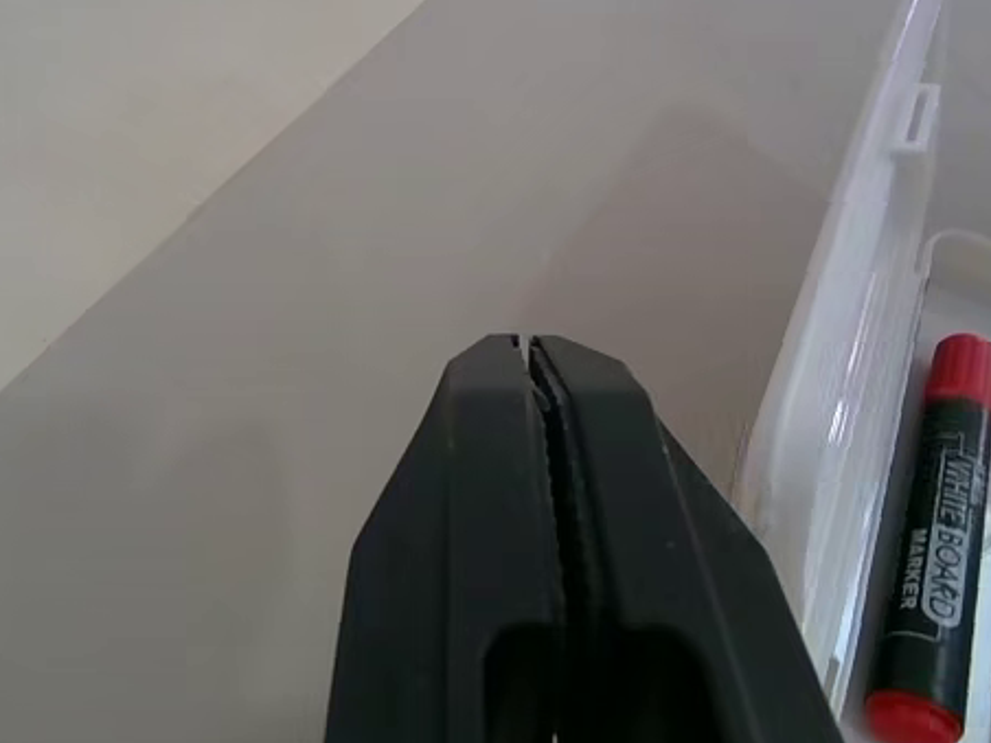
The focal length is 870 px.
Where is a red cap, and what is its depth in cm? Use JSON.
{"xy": [965, 360], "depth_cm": 22.5}
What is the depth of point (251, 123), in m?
0.295
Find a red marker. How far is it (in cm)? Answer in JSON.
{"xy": [917, 695], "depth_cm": 16.8}
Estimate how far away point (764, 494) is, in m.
0.093
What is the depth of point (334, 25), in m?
0.335
